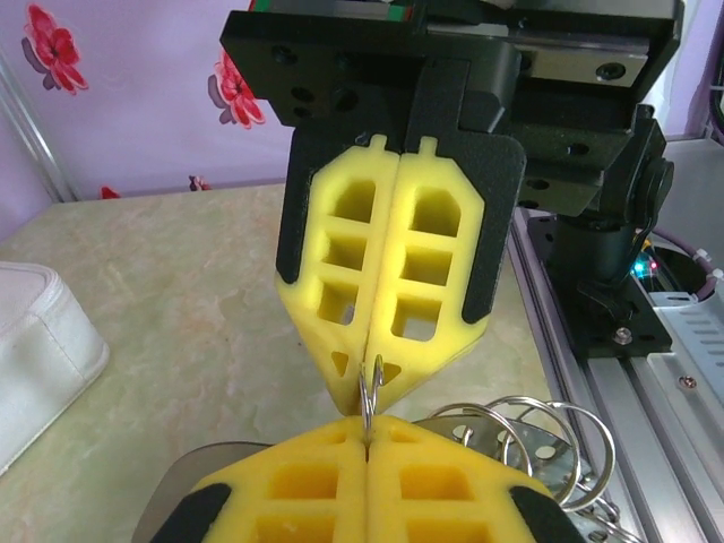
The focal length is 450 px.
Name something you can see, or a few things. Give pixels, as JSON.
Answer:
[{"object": "keyring", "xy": [365, 396]}]

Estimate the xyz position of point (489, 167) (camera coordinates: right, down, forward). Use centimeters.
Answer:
(2.6, -2.1, 9.2)

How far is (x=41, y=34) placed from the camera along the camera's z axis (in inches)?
25.14

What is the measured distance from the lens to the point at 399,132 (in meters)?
0.10

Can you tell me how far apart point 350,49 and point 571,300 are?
0.34 meters

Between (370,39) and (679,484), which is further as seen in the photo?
(679,484)

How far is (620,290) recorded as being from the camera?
371 mm

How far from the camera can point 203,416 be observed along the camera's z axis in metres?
0.34

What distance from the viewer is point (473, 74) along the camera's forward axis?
93 millimetres

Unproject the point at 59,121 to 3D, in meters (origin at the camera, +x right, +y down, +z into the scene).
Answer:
(-0.491, -0.242, 0.713)

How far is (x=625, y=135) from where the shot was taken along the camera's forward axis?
11.1 cm

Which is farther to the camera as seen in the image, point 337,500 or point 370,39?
point 370,39

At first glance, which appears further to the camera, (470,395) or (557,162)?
(470,395)

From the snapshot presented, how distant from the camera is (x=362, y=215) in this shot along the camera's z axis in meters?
0.11

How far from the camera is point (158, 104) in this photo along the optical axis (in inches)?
26.89

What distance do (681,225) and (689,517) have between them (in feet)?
1.08

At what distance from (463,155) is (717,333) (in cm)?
35.9

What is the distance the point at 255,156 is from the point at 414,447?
0.70 metres
